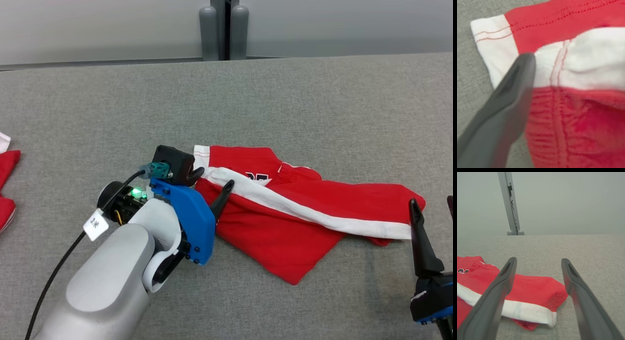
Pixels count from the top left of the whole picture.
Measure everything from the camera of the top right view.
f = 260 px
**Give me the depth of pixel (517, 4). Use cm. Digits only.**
19.5

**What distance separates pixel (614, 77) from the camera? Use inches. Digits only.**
4.1

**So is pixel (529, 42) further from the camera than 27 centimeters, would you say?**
No

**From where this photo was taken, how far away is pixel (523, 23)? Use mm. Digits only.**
178

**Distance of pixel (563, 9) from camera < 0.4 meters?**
Yes

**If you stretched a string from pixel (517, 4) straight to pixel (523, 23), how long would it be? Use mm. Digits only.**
25

